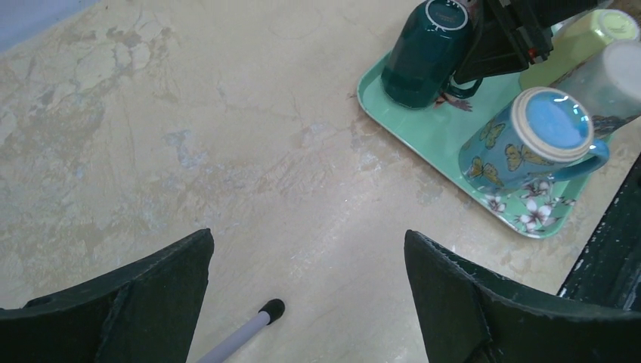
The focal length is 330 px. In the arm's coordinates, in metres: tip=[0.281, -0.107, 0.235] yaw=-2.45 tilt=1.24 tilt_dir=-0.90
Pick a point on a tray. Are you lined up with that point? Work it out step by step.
Tray: at (435, 128)
Spot straight below the gripper: (303, 284)
Error right in the image ~ 0.169 m
Error up in the image ~ 0.198 m
Image right, in the arm's axes = (cos(yaw), sin(yaw)) = (cos(-2.45), sin(-2.45)) = (-0.770, -0.638)
Image up, in the arm's axes = (-sin(yaw), cos(yaw)) = (0.638, -0.770)
Move = error right * image right + error up * image up = 0.169 * (-0.770, -0.638) + 0.198 * (0.638, -0.770) = (-0.004, -0.260) m
New position = tip + move = (0.281, -0.107) + (-0.004, -0.260) = (0.277, -0.367) m
Length of the move = sqrt((-0.004)**2 + (-0.260)**2) = 0.260 m
Lined up (within 0.02 m)? 0.260 >= 0.02, so no
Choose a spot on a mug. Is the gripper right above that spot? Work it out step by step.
Mug: at (526, 147)
Spot straight below the gripper: (303, 284)
Error right in the image ~ 0.208 m
Error up in the image ~ 0.115 m
Image right, in the arm's axes = (cos(yaw), sin(yaw)) = (cos(-2.45), sin(-2.45)) = (-0.770, -0.638)
Image up, in the arm's axes = (-sin(yaw), cos(yaw)) = (0.638, -0.770)
Move = error right * image right + error up * image up = 0.208 * (-0.770, -0.638) + 0.115 * (0.638, -0.770) = (-0.087, -0.221) m
New position = tip + move = (0.281, -0.107) + (-0.087, -0.221) = (0.194, -0.328) m
Length of the move = sqrt((-0.087)**2 + (-0.221)**2) = 0.238 m
Lined up (within 0.02 m)? 0.238 >= 0.02, so no
